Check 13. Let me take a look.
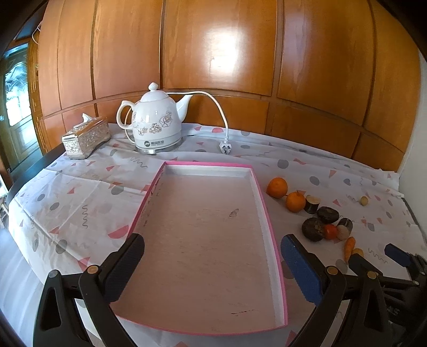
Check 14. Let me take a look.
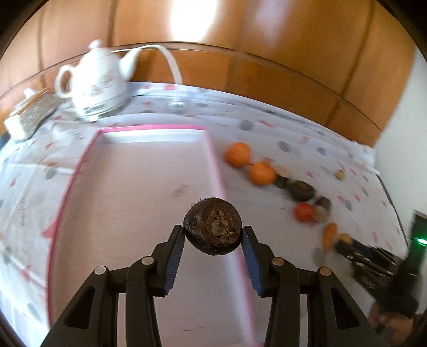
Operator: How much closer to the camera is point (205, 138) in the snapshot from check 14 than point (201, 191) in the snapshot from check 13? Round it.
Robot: 6 cm
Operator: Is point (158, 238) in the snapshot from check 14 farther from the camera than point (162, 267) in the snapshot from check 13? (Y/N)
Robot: N
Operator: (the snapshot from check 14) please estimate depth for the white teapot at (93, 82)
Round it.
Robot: 23 cm
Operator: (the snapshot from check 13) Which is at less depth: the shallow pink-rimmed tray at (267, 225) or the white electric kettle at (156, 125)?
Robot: The shallow pink-rimmed tray
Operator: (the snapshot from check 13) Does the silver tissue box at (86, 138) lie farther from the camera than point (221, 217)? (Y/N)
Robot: Y
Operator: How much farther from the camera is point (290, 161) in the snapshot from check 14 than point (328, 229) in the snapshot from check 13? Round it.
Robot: 9 cm
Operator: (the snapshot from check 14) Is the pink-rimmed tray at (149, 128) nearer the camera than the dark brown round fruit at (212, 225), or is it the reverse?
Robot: The dark brown round fruit
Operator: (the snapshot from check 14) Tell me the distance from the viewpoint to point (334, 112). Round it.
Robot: 43 cm
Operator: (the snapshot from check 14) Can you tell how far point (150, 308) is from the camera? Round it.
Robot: 5 cm
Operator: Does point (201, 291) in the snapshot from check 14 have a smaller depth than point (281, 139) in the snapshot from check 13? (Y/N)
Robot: Y
